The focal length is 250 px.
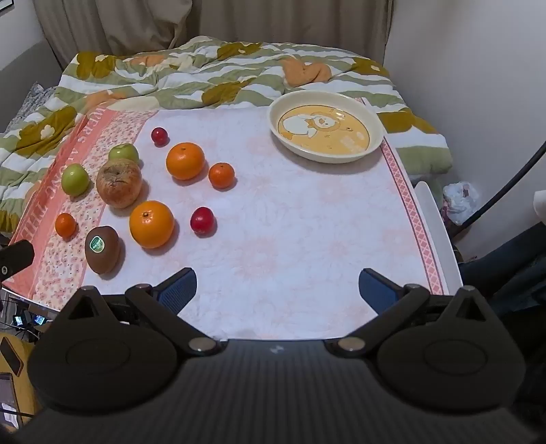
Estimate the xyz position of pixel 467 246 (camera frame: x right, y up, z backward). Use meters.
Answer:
(0.692, -0.131, -0.723)

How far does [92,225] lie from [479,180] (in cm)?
102.8

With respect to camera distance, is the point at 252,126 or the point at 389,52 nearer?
the point at 252,126

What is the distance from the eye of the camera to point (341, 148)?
40.0 cm

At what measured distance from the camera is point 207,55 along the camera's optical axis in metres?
1.029

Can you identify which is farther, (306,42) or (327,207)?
(306,42)

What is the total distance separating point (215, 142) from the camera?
410mm

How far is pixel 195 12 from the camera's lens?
1064 millimetres

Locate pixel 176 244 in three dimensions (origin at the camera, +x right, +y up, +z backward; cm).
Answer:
(-12.4, -4.3, -30.1)

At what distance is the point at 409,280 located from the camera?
273mm

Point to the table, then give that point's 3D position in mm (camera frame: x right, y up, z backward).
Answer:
(307, 222), at (41, -16, -323)

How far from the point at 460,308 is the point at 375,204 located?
0.961 ft

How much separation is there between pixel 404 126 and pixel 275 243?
532 mm

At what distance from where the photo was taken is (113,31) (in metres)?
0.974

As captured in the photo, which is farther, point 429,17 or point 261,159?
point 429,17

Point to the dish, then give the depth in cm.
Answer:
[326, 125], 43.7 cm

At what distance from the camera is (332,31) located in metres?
1.234

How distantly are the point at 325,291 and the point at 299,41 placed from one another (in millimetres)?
1497

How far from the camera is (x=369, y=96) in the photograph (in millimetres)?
842
